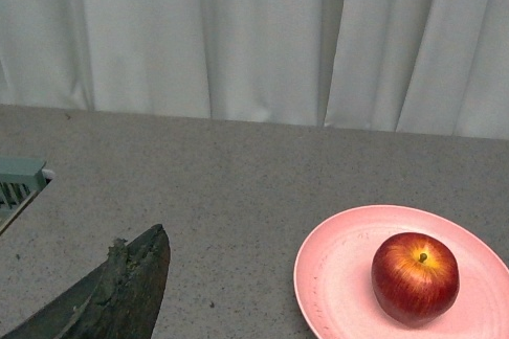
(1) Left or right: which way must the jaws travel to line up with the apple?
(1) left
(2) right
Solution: 2
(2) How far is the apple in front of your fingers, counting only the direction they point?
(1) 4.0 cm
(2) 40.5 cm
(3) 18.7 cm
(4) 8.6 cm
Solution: 3
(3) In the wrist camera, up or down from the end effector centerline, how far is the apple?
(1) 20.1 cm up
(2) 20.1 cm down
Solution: 2
